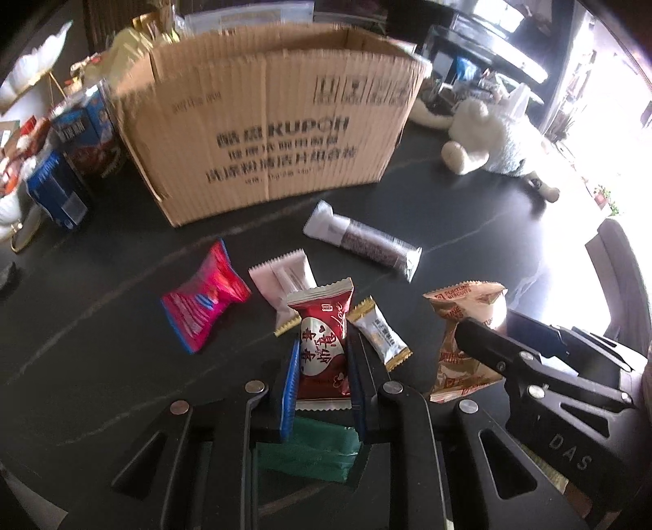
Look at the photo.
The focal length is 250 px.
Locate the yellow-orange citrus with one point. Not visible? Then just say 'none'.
none
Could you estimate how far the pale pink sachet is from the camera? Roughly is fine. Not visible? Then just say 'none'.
About 19 cm from the camera.
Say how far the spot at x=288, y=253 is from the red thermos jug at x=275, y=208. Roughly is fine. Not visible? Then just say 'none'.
none
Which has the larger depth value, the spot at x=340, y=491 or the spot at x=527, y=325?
the spot at x=340, y=491
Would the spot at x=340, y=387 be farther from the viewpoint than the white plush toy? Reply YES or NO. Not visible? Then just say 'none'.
NO
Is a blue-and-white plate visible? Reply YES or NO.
NO
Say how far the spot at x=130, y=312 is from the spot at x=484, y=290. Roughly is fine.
Roughly 29 cm.
